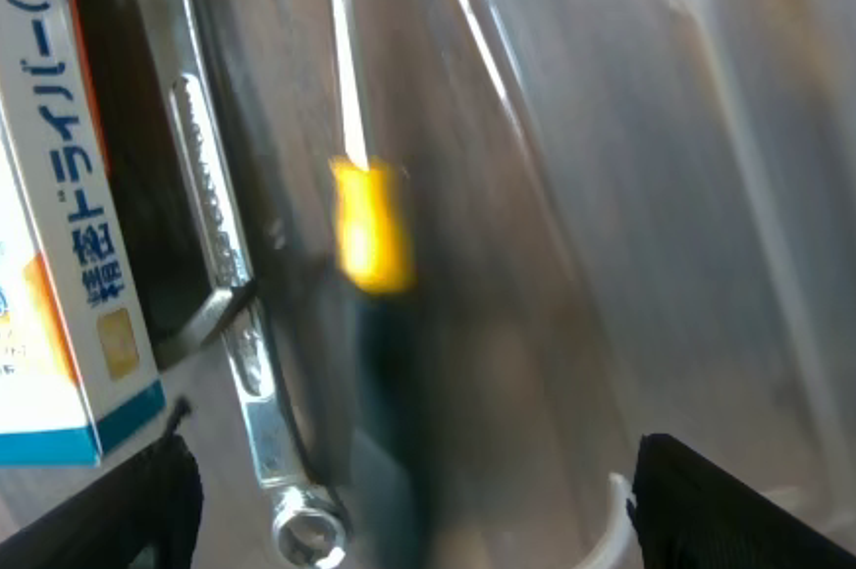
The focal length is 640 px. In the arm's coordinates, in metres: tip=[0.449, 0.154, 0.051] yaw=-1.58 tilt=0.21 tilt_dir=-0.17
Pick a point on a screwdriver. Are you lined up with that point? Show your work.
Screwdriver: at (372, 238)
Going straight down, the gripper lands at: (404, 340)
Offset right in the picture ≈ -0.007 m
Offset up in the picture ≈ 0.027 m
Picture right, in the arm's axes = (cos(yaw), sin(yaw)) = (cos(-1.58), sin(-1.58)) = (-0.009, -1.000)
Picture up, in the arm's axes = (-sin(yaw), cos(yaw)) = (1.000, -0.009)
Move = offset right × picture right + offset up × picture up = -0.007 × (-0.009, -1.000) + 0.027 × (1.000, -0.009) = (0.027, 0.007) m
New position = tip + move = (0.449, 0.154) + (0.027, 0.007) = (0.476, 0.161) m
Distance to move = √(0.027² + 0.007²) = 0.028 m
Lined up (within 0.02 m)? 0.028 ≥ 0.02, so no
